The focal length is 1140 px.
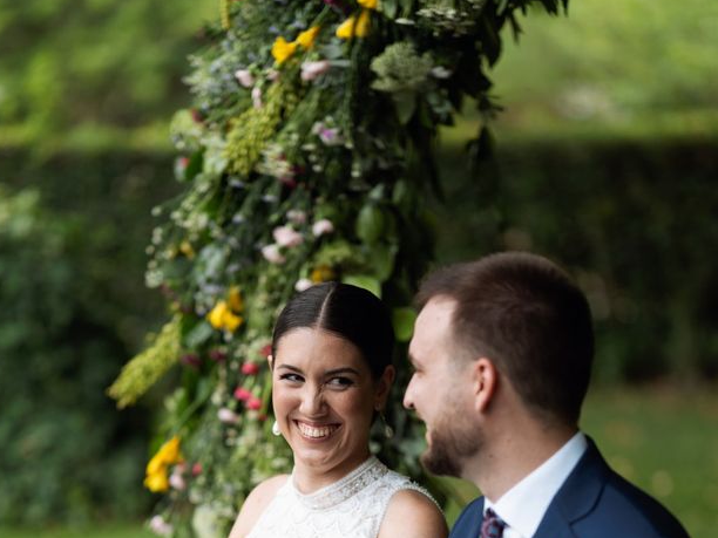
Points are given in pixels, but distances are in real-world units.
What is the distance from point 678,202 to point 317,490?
9.21m

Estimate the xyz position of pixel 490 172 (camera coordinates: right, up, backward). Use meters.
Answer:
(0.45, 0.33, -3.91)

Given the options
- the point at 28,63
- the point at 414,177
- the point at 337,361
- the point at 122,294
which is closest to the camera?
the point at 337,361

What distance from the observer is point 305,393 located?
2746 millimetres

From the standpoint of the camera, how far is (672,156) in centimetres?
1138

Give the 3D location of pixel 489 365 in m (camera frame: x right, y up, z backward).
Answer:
(0.25, -0.19, -2.20)

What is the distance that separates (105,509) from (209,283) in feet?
15.2

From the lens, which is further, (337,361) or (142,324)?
(142,324)

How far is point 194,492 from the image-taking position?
153 inches

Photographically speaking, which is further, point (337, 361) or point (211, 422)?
point (211, 422)

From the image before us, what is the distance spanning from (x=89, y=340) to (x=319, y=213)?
15.8 feet

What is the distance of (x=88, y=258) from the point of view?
8246 millimetres

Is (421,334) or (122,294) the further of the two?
(122,294)

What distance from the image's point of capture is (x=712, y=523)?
7.40 m

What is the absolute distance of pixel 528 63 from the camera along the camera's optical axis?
19.4m

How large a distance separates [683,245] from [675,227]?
20 cm

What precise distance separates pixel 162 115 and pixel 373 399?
591 inches

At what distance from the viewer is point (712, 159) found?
37.2 feet

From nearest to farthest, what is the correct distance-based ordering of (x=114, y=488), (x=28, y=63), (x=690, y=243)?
1. (x=114, y=488)
2. (x=690, y=243)
3. (x=28, y=63)

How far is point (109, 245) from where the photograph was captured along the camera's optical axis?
9.89m

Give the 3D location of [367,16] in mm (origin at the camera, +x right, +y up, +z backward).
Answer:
(25, 719, -3241)

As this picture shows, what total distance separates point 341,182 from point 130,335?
17.2ft

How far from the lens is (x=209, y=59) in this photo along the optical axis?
12.5 ft
